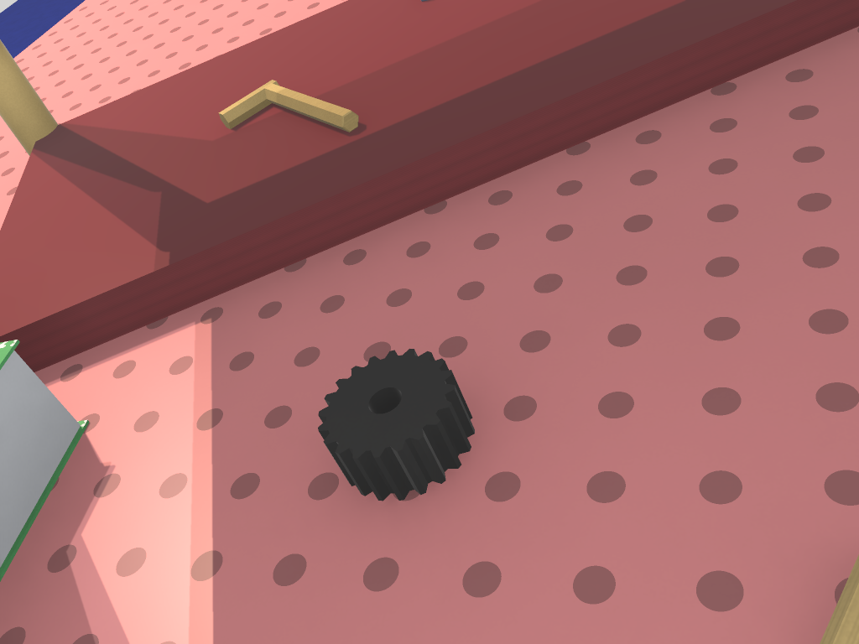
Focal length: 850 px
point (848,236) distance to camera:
206 mm
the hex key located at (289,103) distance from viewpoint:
328 mm
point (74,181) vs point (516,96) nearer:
Point (516,96)
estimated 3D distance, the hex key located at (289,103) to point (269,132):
14 mm
